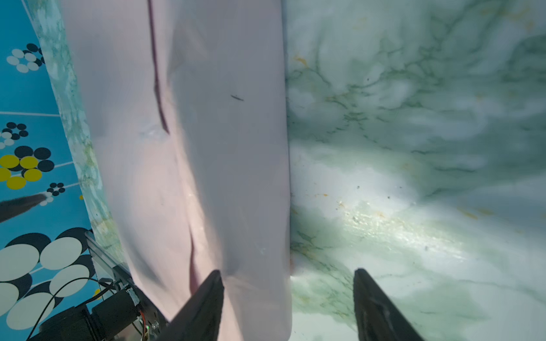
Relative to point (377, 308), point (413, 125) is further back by 1.5 inches.
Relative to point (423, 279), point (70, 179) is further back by 19.2 inches.
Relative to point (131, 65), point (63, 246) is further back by 20.7 inches.
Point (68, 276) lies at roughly 25.4 inches from the camera.
